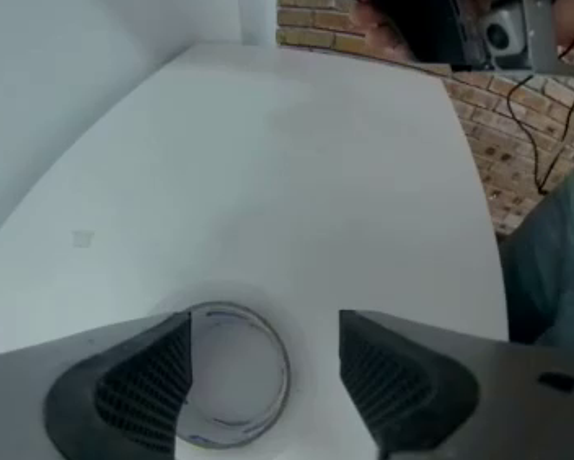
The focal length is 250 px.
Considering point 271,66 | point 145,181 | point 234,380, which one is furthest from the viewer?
point 271,66

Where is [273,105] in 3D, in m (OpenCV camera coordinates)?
(-0.022, -0.213, 0.384)

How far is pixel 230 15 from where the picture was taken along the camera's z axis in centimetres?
49.6

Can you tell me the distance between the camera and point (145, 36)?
1.322ft

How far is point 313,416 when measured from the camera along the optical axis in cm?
19.0

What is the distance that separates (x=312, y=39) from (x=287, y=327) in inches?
30.62

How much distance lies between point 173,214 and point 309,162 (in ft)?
0.61

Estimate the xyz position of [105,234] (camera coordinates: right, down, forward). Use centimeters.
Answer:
(-21.6, 1.1, 25.2)

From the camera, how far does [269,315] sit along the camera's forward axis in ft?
0.75

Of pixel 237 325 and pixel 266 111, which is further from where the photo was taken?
pixel 266 111

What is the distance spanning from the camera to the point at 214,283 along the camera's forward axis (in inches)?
9.42

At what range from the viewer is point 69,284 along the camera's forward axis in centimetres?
21.9

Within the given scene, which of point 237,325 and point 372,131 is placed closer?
point 237,325

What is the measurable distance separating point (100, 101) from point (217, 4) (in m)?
0.41

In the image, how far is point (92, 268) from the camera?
9.11 inches

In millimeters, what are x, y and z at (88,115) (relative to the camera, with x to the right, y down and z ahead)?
(-397, -219, 368)

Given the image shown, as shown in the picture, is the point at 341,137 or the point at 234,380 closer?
the point at 234,380

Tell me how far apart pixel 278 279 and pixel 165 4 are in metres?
0.67

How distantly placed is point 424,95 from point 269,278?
0.48 m

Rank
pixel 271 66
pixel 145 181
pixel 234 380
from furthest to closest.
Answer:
1. pixel 271 66
2. pixel 145 181
3. pixel 234 380

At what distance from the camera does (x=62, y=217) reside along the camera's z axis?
0.844 feet

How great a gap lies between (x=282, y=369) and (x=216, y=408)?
0.225 feet

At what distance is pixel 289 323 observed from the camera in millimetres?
227
